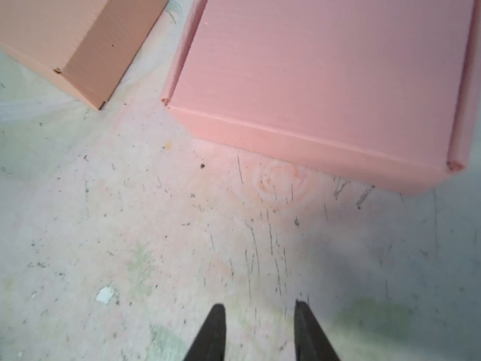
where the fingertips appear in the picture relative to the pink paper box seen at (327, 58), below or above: Below.
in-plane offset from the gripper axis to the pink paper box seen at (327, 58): 3.9 cm to the right, 8.1 cm up.
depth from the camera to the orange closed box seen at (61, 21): 17.6 cm.
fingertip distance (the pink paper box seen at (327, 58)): 11.9 cm.
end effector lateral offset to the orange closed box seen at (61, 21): 13.8 cm to the left.
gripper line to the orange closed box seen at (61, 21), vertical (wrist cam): 10.2 cm up.
